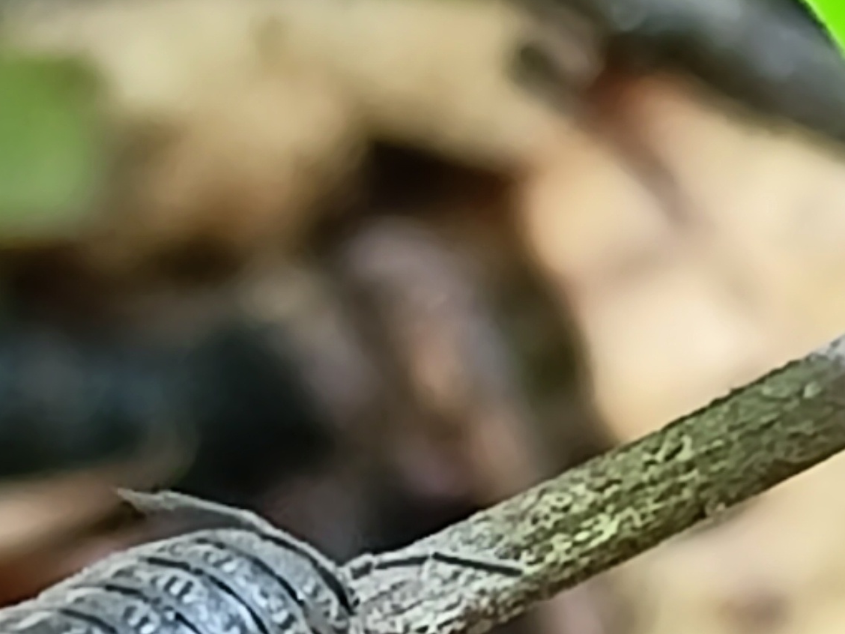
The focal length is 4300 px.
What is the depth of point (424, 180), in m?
0.220
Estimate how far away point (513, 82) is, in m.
0.215
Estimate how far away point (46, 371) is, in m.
0.205
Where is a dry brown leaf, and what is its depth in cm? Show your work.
Location: (283, 89)
Edge pixels: (17, 48), (522, 76)
Size in pixels = sqrt((522 - 17)^2 + (76 - 48)^2) = 506 px
True size ≈ 2.6 cm
Distance = focal length * true size / size in pixels = 4300 * 2.6 / 506 = 22.1 cm
